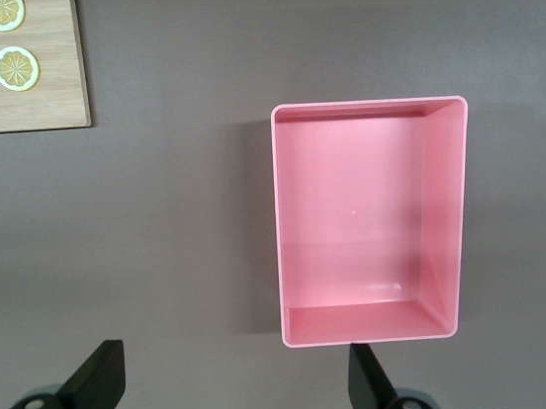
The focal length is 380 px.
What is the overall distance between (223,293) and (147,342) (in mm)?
149

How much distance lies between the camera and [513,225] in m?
0.603

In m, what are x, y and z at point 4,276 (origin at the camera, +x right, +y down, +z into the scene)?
(-0.422, 0.113, 0.585)

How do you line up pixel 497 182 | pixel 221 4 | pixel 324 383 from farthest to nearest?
pixel 324 383 → pixel 497 182 → pixel 221 4

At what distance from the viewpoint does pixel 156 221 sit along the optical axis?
1.907ft

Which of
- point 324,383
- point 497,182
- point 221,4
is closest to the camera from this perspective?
point 221,4

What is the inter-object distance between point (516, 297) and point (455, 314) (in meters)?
0.184

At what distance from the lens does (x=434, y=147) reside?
55.1cm

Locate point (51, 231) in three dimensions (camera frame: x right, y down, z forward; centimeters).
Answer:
(-34.0, 4.2, 57.7)

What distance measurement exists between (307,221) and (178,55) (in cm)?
30.6

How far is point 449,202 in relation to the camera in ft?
1.701

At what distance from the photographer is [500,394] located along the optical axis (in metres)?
0.653

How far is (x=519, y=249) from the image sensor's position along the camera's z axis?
2.001 feet

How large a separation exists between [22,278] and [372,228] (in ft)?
1.816

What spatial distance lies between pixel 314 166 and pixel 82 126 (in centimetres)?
34.5

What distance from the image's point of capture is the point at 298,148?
1.872 feet

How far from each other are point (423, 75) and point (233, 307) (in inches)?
17.89

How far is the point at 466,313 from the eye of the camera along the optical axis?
2.051 ft

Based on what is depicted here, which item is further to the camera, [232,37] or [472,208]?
[472,208]

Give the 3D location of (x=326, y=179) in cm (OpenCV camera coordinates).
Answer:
(8.1, -3.8, 58.0)

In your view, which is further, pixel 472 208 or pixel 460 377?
pixel 460 377

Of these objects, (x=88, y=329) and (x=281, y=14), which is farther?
(x=88, y=329)

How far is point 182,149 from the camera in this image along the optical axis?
565 millimetres
